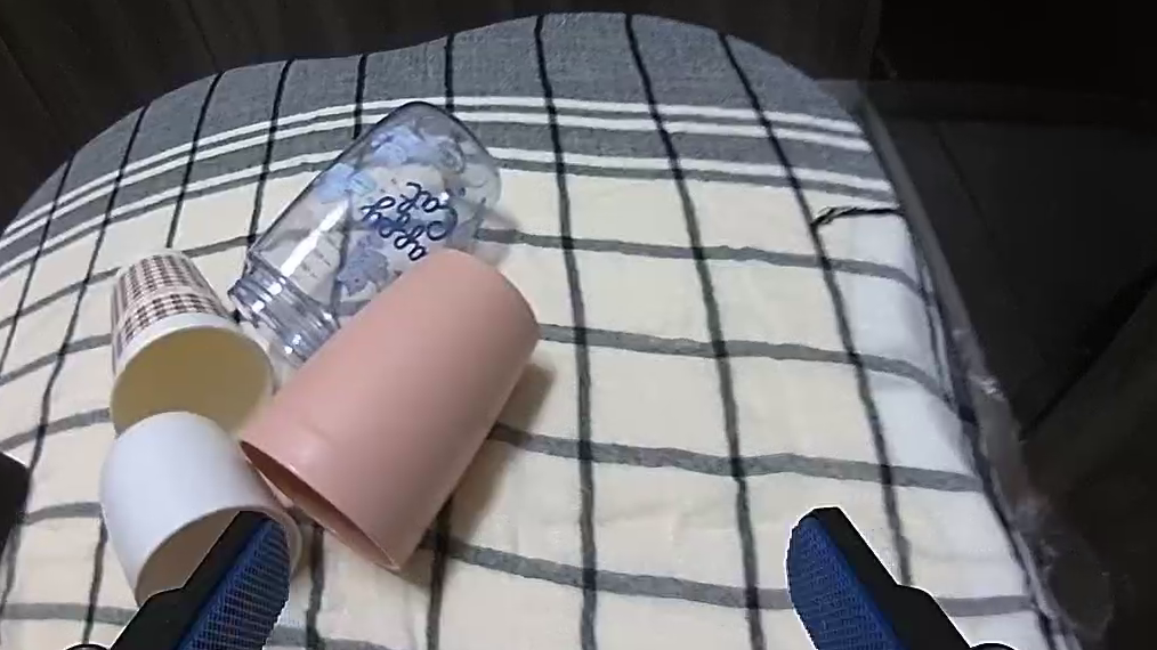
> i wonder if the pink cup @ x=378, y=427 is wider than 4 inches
nope
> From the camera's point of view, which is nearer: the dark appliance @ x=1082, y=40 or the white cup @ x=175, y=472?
the white cup
